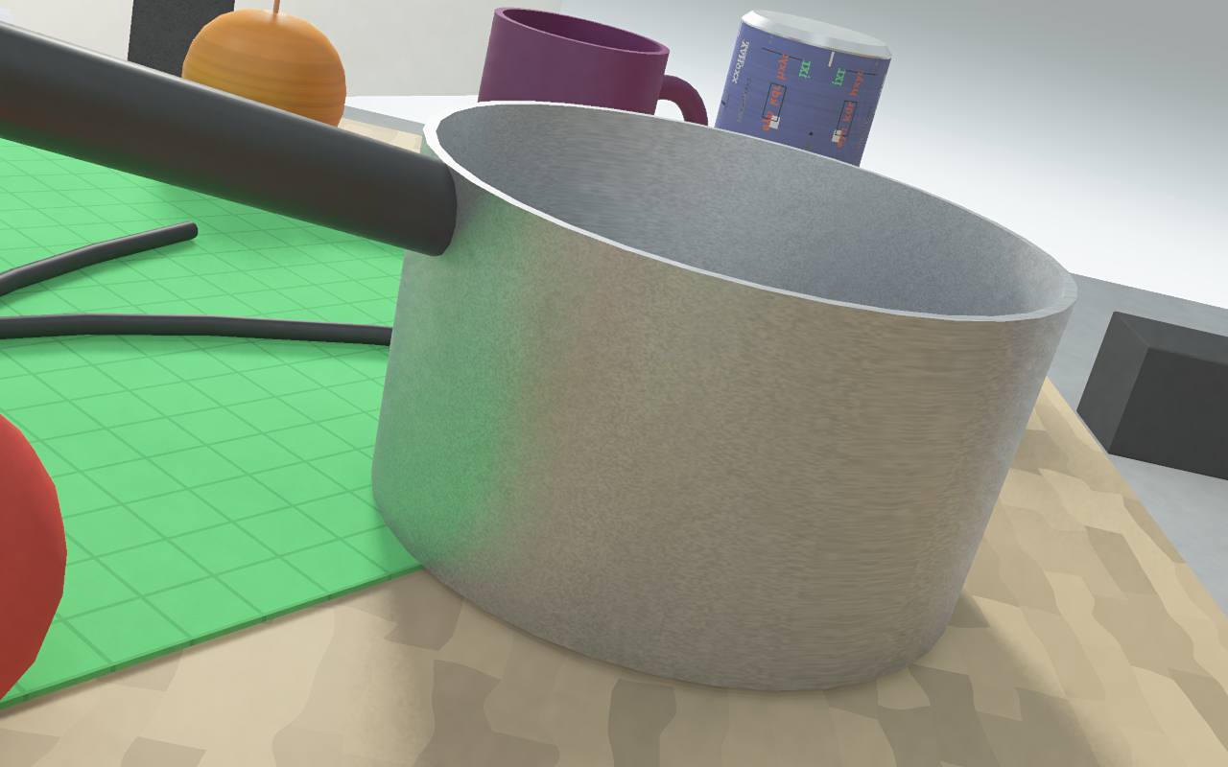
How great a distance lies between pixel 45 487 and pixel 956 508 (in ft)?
0.653

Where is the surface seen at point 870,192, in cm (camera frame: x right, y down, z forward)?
(7.9, -5.9, 43.7)

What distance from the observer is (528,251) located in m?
0.306

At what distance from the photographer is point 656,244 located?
455 millimetres

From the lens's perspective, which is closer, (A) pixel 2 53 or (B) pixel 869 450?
(A) pixel 2 53

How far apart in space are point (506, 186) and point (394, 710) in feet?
0.585

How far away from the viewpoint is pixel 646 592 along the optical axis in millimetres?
318

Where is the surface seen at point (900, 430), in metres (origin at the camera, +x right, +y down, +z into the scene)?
(0.062, 0.010, 0.309)

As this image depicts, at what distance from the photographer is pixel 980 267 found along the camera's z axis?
0.410 meters

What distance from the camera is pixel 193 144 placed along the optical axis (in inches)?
11.41

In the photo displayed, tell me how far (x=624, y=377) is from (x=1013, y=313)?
141 mm

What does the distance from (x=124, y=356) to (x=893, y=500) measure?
0.233 meters

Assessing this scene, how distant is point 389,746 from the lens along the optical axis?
28.2 cm

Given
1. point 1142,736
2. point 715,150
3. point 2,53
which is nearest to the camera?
point 2,53

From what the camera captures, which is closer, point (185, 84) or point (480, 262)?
point (185, 84)

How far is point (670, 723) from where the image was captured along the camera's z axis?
31.2 centimetres

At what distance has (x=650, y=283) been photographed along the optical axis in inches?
11.55
